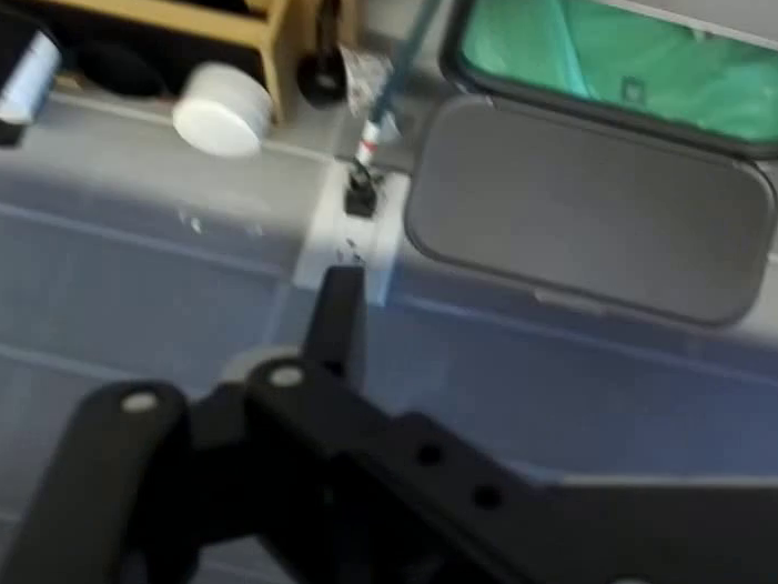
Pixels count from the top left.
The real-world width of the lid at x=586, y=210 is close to 114 millimetres.
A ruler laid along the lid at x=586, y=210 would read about 229 millimetres.
